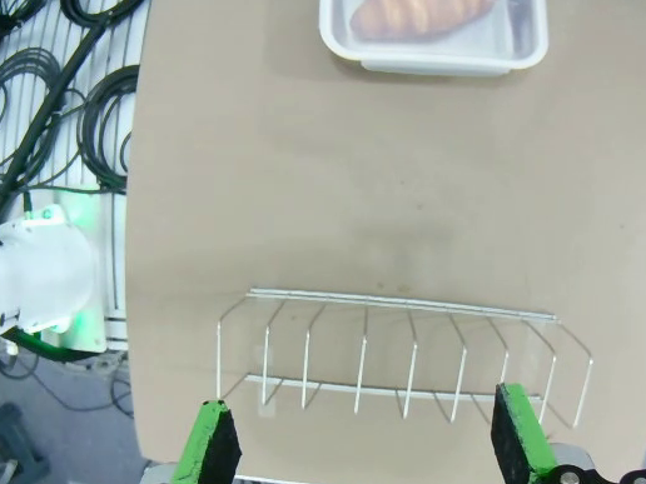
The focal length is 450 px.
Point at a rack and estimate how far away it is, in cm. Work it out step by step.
Position in the image: (362, 345)
Edges: (399, 414), (408, 299)
Size in pixels = √((408 − 399)² + (414 − 299)²) = 115 px
True size ≈ 11.6 cm
Distance from the camera = focal length × true size ÷ size in pixels = 450 × 11.6 ÷ 115 = 45.4 cm
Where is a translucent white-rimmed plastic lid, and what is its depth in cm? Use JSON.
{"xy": [506, 39], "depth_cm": 37.8}
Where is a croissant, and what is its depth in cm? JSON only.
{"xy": [383, 16], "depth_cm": 37.7}
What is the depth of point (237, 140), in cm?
40.1
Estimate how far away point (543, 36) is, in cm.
32.4
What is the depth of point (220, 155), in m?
0.403
